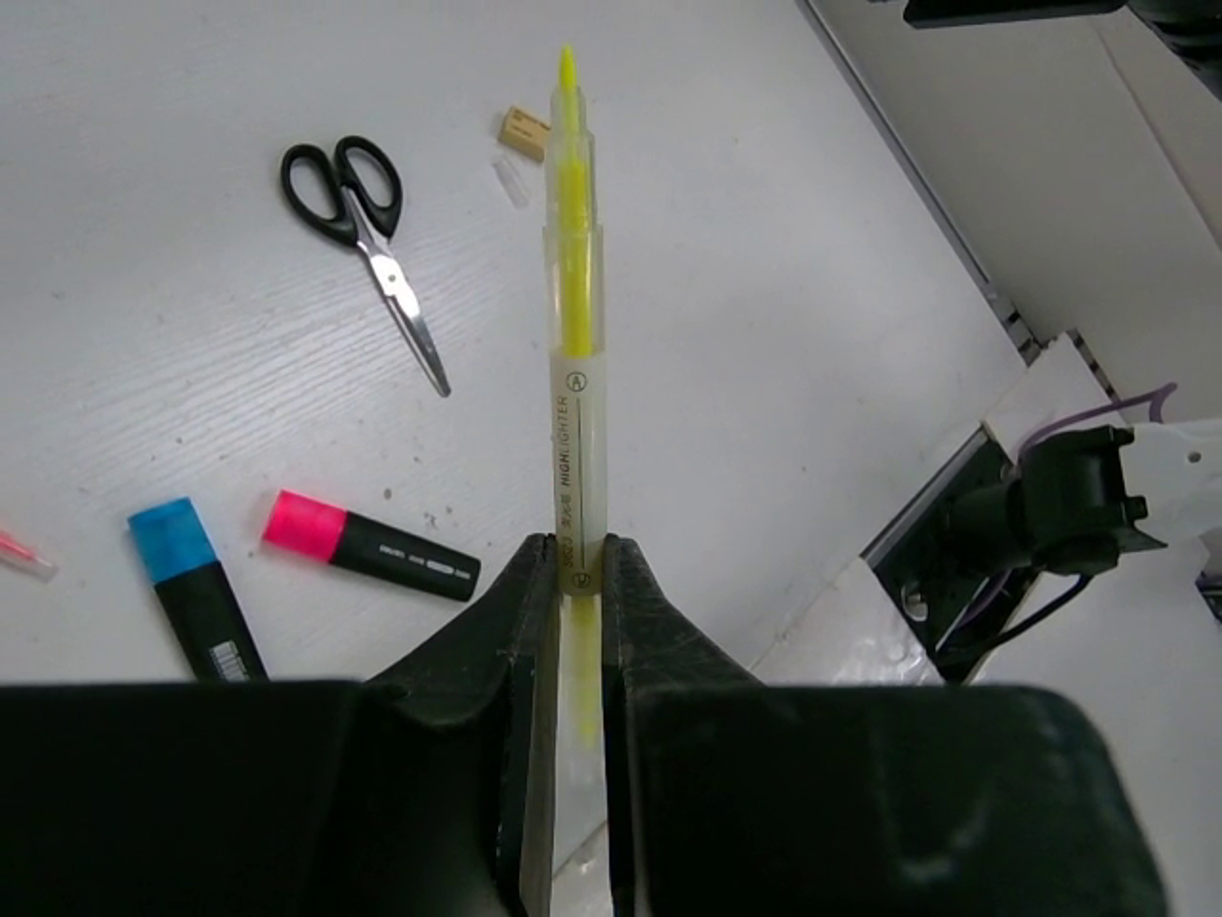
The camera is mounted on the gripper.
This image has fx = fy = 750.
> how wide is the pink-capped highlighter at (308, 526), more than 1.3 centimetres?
Yes
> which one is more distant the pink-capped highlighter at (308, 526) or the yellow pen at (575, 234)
I think the pink-capped highlighter.
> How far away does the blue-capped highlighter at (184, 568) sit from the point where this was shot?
Approximately 32.2 centimetres.
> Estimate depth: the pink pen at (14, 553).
30.6 centimetres.
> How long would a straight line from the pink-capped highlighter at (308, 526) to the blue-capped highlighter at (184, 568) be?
About 5.4 centimetres.
